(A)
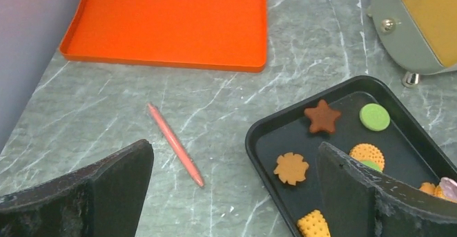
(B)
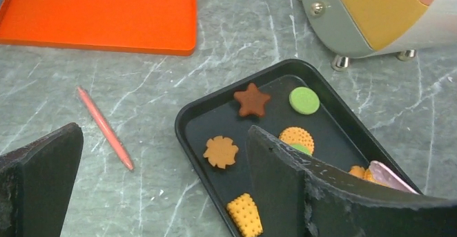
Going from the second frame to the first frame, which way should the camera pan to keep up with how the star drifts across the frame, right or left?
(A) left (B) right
B

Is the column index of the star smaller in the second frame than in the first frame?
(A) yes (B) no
A

